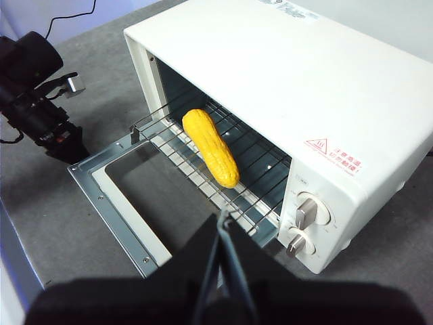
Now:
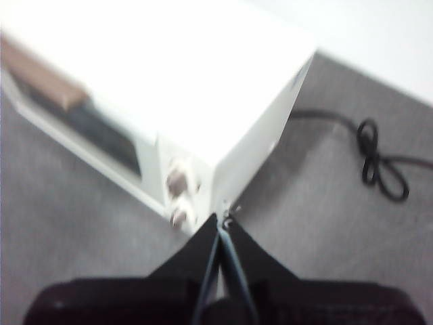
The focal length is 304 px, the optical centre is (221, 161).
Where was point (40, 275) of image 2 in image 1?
hidden
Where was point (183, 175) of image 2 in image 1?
[315, 206]
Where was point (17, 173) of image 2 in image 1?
[152, 179]
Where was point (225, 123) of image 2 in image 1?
[369, 159]
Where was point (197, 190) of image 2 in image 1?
[325, 223]
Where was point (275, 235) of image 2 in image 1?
[395, 284]
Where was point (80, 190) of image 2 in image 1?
[200, 202]
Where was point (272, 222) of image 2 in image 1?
[393, 269]
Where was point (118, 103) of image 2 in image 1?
[261, 130]
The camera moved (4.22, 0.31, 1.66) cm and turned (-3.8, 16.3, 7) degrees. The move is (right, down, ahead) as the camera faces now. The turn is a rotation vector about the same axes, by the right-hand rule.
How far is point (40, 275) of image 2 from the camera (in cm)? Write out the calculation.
In image 1: hidden, so can't triangulate
Depth ≈ 36.8 cm
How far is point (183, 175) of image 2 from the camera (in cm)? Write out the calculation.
In image 1: (315, 206)
Lens distortion: small
With the camera's turn undone = (315, 206) rotated by (3.8, -16.3, -7) degrees = (229, 178)
Disparity in x = 229 - 183 = 46 px
Pixels from centre = 229 - 221 = 8 px
Depth = (focal length * move right - pixels from centre * move ahead) / disparity = (304 * 4.22 - 8 * 1.66) / 46 = (1282.88 - 13.28) / 46 = 1269.6 / 46 = 27.6 cm
